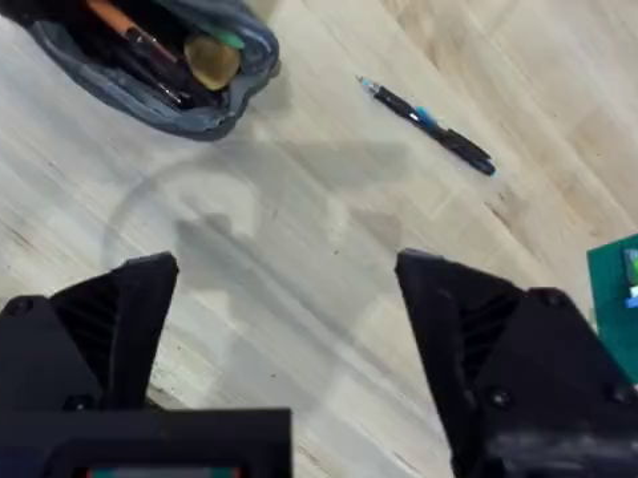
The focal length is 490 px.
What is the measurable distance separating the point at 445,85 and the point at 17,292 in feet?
1.297

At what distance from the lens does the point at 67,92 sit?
1.172 feet

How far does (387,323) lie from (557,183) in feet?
0.657

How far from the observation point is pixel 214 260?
0.410m

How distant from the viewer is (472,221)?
45.0 centimetres

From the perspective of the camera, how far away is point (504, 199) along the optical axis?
0.452m

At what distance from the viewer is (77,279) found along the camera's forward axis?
390mm

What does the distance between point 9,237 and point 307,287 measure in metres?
0.248

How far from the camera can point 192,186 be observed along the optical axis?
0.393m

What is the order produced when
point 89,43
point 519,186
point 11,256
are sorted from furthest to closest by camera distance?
point 519,186 > point 11,256 > point 89,43

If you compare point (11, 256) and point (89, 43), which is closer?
point (89, 43)

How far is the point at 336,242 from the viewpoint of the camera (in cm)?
42.9

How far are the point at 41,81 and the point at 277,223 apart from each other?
21.3 centimetres

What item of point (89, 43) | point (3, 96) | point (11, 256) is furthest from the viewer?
point (11, 256)

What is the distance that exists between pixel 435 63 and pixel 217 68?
183mm

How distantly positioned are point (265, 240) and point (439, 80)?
200 millimetres

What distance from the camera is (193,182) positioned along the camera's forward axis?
0.392 meters

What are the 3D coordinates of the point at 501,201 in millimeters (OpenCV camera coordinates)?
(164, -34, 452)

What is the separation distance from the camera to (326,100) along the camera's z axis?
1.308 feet

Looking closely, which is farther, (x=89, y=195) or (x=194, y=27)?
(x=89, y=195)

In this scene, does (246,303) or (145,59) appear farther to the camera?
(246,303)

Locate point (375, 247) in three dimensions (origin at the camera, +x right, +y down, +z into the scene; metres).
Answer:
(0.049, 0.008, 0.437)

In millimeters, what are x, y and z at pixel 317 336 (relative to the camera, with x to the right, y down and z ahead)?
(-2, 89, 445)
